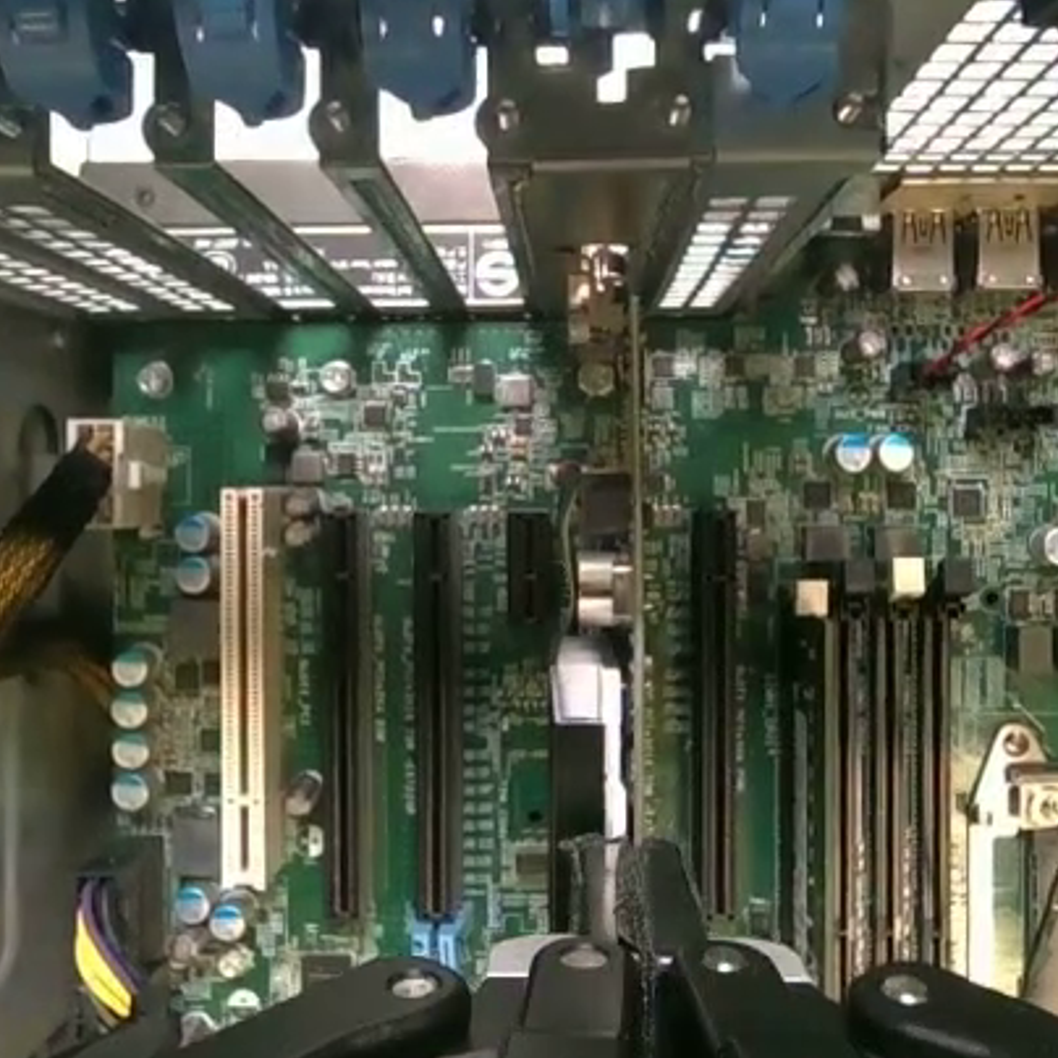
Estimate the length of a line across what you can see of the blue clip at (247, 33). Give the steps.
Actual size ≈ 1.1 cm
Edges: (184, 45), (290, 26)
Apparent size = √((290 - 184)² + (45 - 26)²) = 108 px
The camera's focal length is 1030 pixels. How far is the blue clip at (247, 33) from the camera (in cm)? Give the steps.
Distance from the camera = focal length × actual size / apparent size = 1030 × 1.1 / 108 = 10.5 cm
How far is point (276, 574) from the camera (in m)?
0.23
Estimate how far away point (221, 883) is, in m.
0.23
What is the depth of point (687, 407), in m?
0.23
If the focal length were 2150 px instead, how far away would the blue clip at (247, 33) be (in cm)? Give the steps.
Distance from the camera = focal length × actual size / apparent size = 2150 × 1.1 / 108 = 21.9 cm
